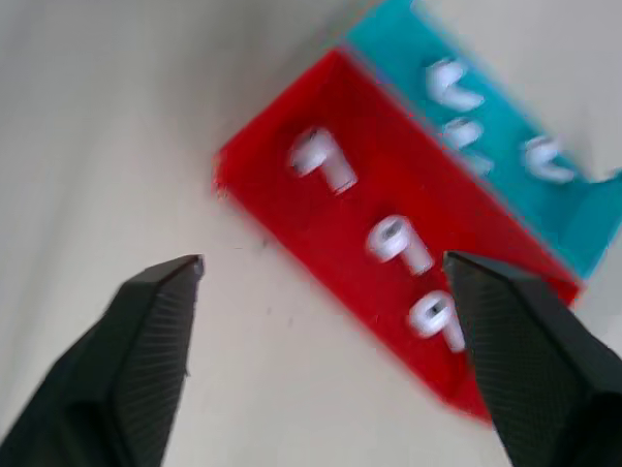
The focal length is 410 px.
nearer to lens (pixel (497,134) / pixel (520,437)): Pixel (520,437).
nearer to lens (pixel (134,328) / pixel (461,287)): Pixel (134,328).
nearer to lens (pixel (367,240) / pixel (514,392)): Pixel (514,392).
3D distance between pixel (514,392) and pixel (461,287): 28 mm.
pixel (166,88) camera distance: 191 mm.
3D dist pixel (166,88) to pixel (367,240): 120 mm.
